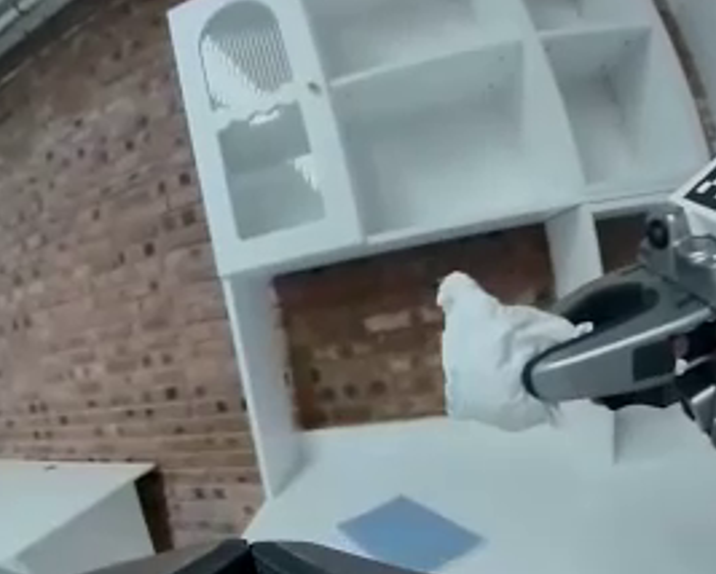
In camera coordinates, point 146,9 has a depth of 116.2 cm.
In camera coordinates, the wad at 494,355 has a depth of 24.2 cm.
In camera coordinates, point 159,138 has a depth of 116.2 cm.
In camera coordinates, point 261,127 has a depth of 80.5 cm.
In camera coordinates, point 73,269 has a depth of 119.9 cm.
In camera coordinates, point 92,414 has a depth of 120.0 cm.
